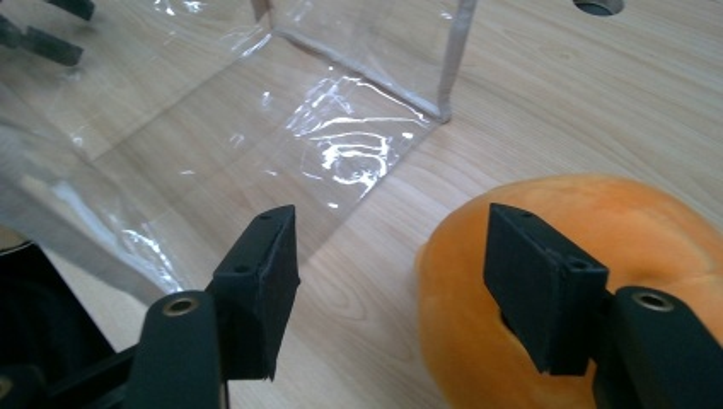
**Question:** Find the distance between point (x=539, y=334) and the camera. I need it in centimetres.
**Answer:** 7.6 centimetres

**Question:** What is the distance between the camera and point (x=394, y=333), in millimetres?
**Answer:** 227 millimetres

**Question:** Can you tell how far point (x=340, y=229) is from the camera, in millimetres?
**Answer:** 263 millimetres

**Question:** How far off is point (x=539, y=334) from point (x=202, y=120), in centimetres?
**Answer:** 31.6 centimetres

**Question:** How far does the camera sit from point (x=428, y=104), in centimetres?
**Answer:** 31.7 centimetres

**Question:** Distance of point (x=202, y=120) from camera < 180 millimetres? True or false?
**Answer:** False

